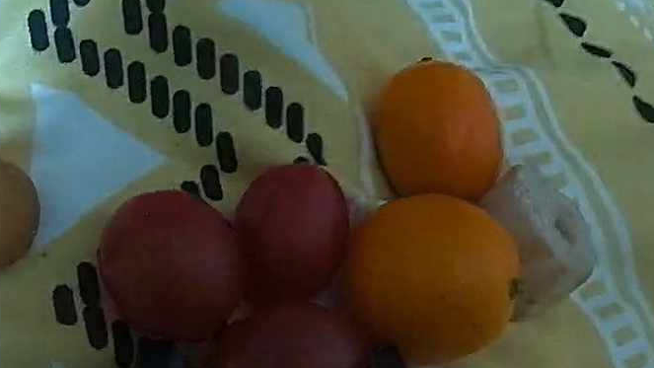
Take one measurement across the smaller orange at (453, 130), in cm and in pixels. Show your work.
Real span ≈ 3.2 cm
Edge pixels: (372, 130), (499, 130)
Span in pixels = 499 - 372 = 127 px
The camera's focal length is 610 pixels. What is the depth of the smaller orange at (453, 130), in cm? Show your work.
Depth = focal length × real span / span in pixels = 610 × 3.2 / 127 = 15.4 cm
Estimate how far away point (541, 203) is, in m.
0.138
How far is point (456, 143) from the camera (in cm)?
14.2
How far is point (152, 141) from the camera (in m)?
0.140
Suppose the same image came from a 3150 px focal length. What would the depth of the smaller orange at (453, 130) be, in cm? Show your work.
Depth = focal length × real span / span in pixels = 3150 × 3.2 / 127 = 79.4 cm
